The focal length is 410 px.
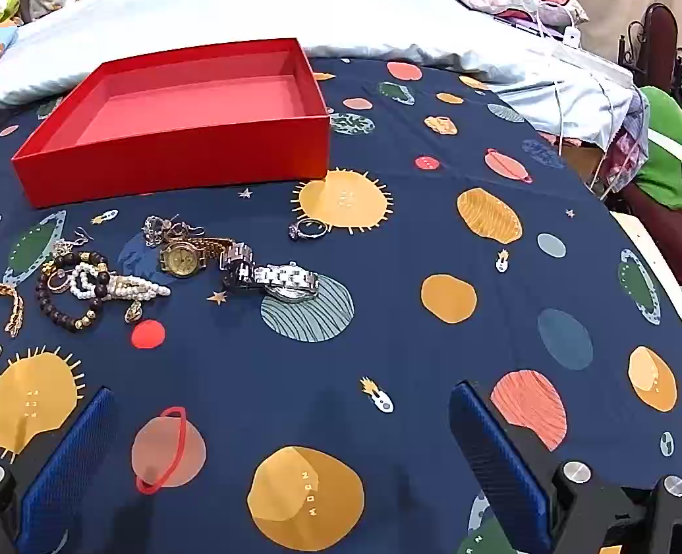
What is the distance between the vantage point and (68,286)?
214mm

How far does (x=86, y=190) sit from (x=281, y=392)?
214 millimetres

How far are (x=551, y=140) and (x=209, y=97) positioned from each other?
49.4cm

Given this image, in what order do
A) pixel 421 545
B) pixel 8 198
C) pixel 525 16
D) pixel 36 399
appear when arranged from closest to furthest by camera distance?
pixel 421 545
pixel 36 399
pixel 8 198
pixel 525 16

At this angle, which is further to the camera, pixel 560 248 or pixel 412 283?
pixel 560 248

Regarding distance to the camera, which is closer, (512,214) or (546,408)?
(546,408)

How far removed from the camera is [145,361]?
0.612 ft

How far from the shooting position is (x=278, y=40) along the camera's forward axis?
417mm

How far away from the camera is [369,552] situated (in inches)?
5.38

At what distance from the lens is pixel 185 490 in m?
0.146

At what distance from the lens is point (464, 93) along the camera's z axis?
463 mm

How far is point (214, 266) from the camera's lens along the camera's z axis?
0.236m

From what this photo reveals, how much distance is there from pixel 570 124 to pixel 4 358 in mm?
736

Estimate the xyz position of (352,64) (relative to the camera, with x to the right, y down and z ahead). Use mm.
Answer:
(21, -272, 474)

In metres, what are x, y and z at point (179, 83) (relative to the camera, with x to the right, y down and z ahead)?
(-0.187, -0.234, 0.422)

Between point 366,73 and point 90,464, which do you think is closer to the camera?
point 90,464

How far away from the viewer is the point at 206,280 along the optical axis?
0.745 ft

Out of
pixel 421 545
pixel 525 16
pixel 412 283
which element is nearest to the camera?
pixel 421 545

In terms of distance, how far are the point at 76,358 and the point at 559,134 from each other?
66.3 cm

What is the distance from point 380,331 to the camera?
8.34 inches

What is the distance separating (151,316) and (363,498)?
145 mm

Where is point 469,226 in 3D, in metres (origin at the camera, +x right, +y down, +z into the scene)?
(0.091, -0.035, 0.276)

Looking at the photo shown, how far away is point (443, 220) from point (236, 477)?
0.209 meters
